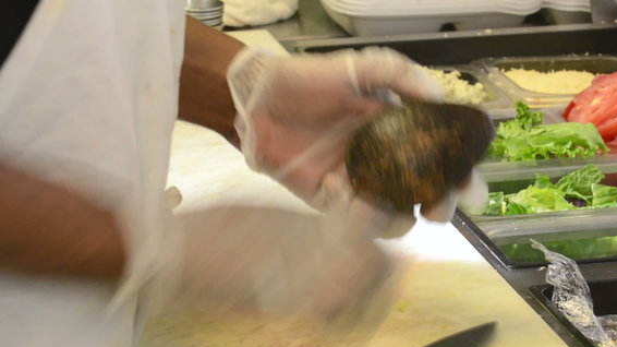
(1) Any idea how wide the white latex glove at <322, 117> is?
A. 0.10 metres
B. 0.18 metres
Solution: A. 0.10 metres
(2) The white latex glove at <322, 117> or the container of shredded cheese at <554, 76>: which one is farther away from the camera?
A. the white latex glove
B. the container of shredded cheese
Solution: B. the container of shredded cheese
